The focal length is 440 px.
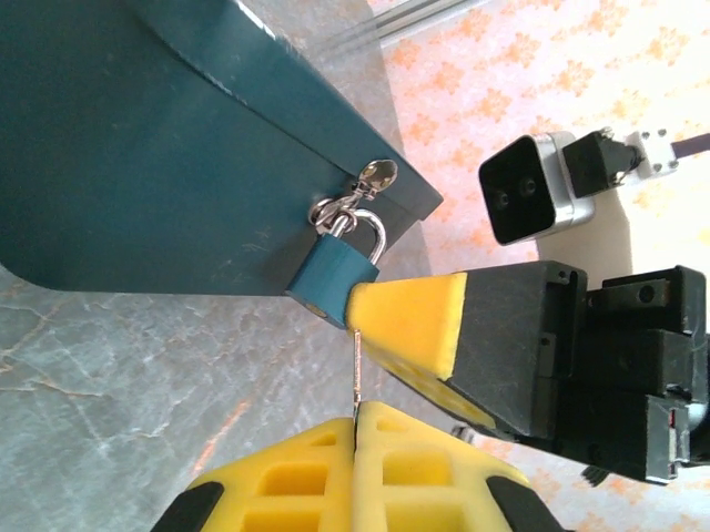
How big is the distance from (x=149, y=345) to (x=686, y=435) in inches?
7.95

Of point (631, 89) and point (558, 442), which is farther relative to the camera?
point (631, 89)

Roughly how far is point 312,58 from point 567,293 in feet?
1.263

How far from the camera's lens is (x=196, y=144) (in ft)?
0.309

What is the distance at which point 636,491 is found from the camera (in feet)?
2.174

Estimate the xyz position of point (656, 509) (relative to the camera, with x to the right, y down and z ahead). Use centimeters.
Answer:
(46.2, 36.6, 65.3)

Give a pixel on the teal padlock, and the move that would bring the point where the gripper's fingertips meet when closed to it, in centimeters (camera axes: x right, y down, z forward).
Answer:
(331, 278), offset (-0.7, -3.1, 5.3)

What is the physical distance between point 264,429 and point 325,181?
17.0 centimetres

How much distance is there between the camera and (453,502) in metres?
0.059

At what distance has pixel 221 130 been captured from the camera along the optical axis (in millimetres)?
94

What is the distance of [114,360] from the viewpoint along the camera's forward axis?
0.178 metres

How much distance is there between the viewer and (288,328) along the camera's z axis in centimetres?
30.3

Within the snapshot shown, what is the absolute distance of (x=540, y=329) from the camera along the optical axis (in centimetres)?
14.5

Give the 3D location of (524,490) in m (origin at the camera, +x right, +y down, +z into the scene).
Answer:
(0.024, 0.031, 0.060)

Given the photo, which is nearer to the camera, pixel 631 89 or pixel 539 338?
pixel 539 338

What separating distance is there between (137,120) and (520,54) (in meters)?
0.771

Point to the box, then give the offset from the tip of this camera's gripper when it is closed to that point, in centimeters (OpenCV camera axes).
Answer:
[168,145], offset (-3.9, -6.0, -0.2)

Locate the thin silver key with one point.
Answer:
(357, 367)

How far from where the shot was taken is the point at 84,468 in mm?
158

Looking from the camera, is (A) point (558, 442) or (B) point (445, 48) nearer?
(A) point (558, 442)
